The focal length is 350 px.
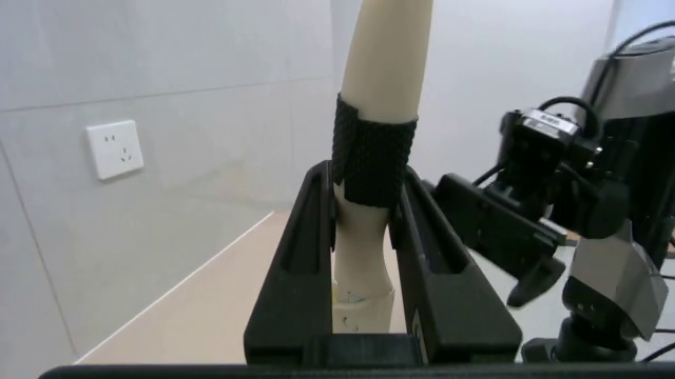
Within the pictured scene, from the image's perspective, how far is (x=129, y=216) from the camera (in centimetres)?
52.7

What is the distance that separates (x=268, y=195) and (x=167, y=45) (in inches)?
18.14

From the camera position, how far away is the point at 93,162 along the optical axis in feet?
1.517

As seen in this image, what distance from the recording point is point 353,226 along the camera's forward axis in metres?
0.108

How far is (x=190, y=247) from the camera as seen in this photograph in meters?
0.681

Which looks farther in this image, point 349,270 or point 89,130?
point 89,130

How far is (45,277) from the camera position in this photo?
0.431 meters

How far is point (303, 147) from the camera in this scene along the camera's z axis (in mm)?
1092

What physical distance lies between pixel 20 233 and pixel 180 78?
1.062 feet

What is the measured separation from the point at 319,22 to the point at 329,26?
0.104 metres

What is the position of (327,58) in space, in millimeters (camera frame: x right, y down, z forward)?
(-20, -473, 1157)

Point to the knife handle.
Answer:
(381, 63)

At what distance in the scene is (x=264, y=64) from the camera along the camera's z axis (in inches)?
32.06

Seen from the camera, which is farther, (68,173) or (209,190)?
(209,190)

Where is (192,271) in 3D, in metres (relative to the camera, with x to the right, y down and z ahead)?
(-0.289, 0.150, 0.705)

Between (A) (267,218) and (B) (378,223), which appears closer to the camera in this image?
(B) (378,223)

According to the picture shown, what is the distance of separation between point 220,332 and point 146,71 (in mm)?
431

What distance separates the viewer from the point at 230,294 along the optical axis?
664 millimetres
